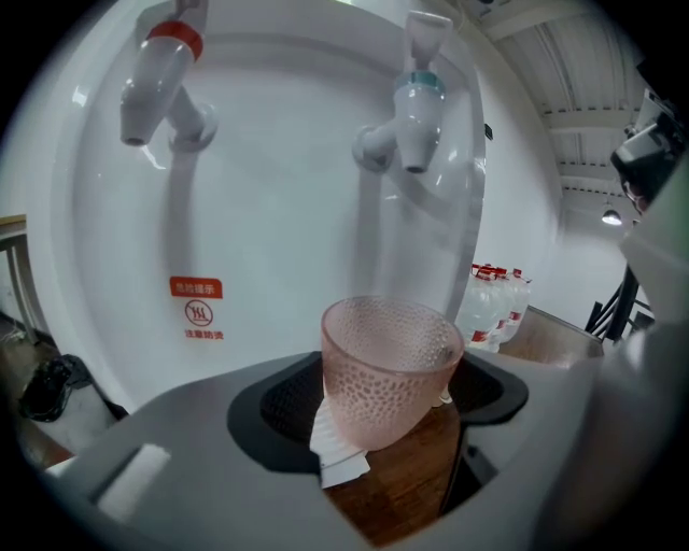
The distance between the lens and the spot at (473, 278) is 63.8cm.
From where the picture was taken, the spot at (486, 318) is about 61.3cm away.
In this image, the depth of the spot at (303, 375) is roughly 7.3cm.
